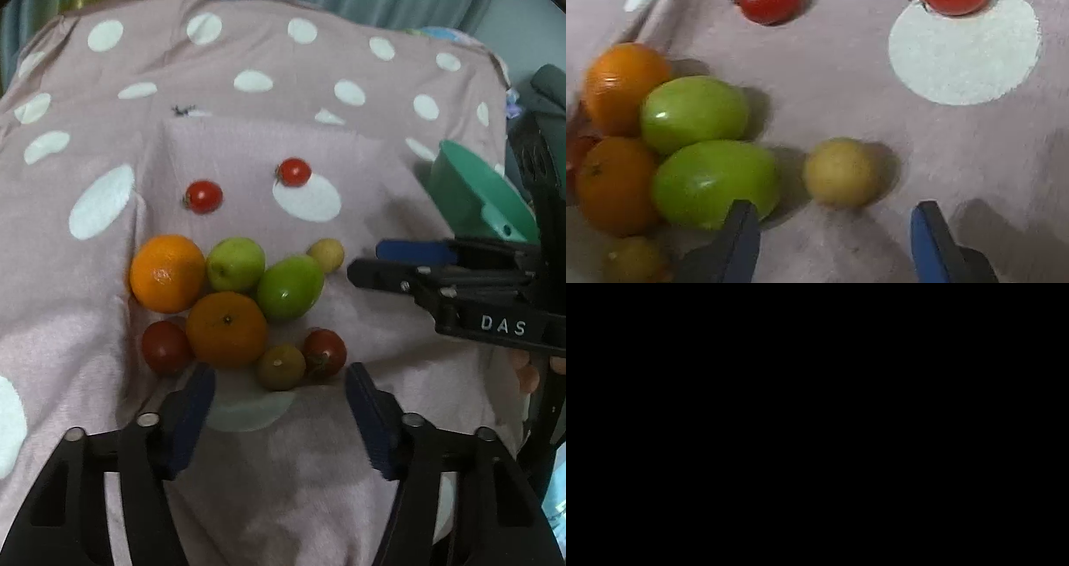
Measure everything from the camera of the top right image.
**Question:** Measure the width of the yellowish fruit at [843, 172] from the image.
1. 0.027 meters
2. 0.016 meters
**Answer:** 1

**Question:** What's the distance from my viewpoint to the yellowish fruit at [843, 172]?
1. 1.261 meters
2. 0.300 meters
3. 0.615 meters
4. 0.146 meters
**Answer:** 4

